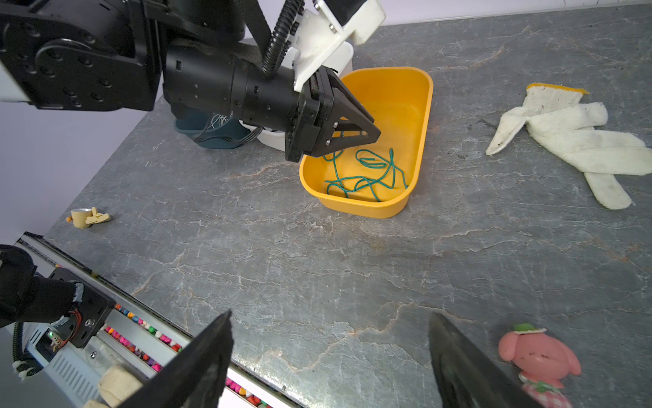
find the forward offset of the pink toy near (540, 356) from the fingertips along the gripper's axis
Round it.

Something like 5 centimetres.

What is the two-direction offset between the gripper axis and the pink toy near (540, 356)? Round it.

It's 19 centimetres to the right and 12 centimetres down in the gripper's frame.

